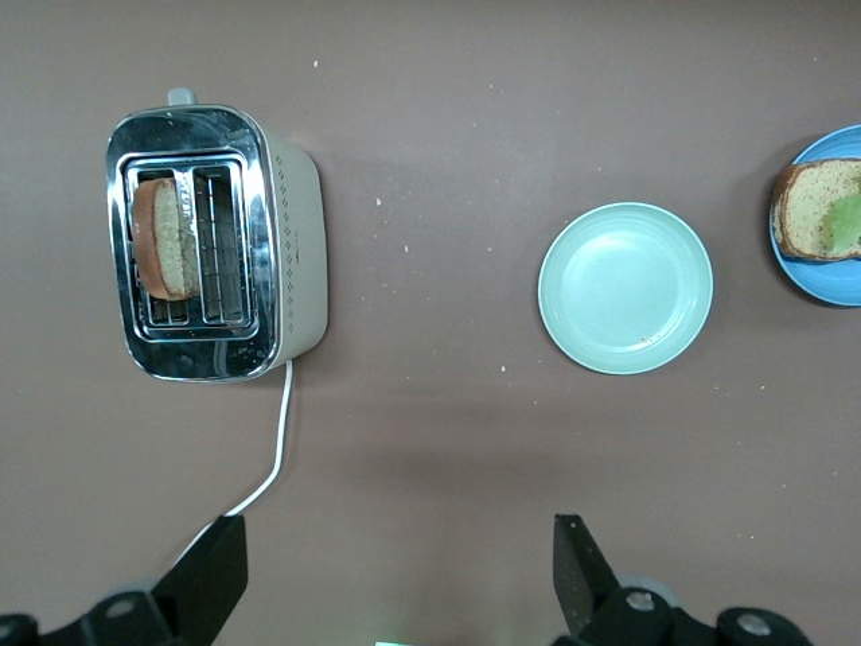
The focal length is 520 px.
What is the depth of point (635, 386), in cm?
63.2
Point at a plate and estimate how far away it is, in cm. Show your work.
Position in the image: (626, 272)
Edges: (538, 288), (712, 288)
Span in the image = 712 − 538 = 174 px
Real span ≈ 19.7 cm
Distance = focal length × real span ÷ span in the image = 520 × 19.7 ÷ 174 = 58.9 cm
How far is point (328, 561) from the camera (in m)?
0.69
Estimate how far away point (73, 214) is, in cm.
65.2
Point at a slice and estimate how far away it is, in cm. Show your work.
Position in the image: (166, 245)
Edges: (156, 179), (171, 301)
Span in the image = √((171 − 156)² + (301 − 179)²) = 123 px
Real span ≈ 10.2 cm
Distance = focal length × real span ÷ span in the image = 520 × 10.2 ÷ 123 = 43.1 cm
